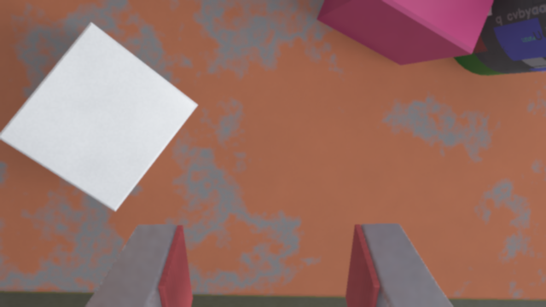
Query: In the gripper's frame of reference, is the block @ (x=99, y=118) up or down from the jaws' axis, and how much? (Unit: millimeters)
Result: up by 16
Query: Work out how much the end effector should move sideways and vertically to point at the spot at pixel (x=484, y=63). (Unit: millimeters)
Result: right by 108 / up by 13
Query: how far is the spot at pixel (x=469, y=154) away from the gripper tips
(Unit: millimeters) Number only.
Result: 171
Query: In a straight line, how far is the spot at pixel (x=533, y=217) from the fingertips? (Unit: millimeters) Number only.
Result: 217
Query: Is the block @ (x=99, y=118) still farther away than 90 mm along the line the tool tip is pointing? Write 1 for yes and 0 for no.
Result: 0
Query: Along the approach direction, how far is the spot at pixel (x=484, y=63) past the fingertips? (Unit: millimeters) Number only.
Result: 124
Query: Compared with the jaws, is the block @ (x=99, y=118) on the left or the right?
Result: left
